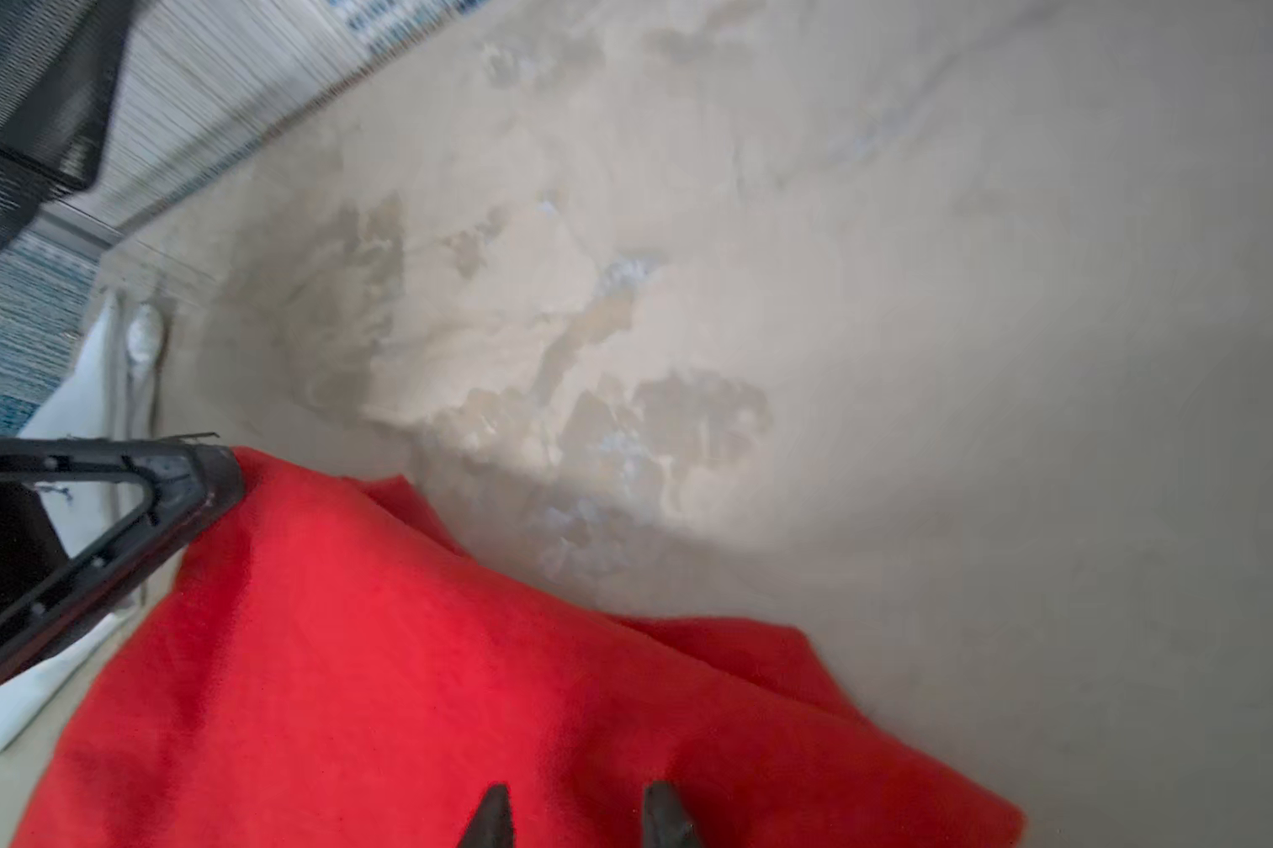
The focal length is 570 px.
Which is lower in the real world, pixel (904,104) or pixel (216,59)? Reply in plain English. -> The one that's lower is pixel (904,104).
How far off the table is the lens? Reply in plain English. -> The camera is 0.128 m above the table.
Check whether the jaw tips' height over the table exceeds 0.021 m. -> yes
